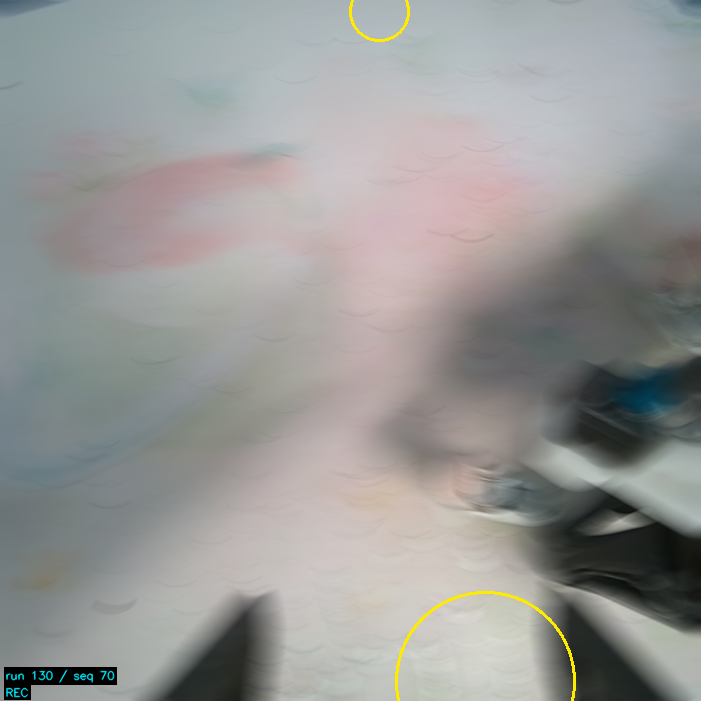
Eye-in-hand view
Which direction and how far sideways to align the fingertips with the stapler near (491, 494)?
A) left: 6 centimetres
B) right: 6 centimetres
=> B) right: 6 centimetres
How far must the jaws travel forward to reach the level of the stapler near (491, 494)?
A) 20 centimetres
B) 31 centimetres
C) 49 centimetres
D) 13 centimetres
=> D) 13 centimetres
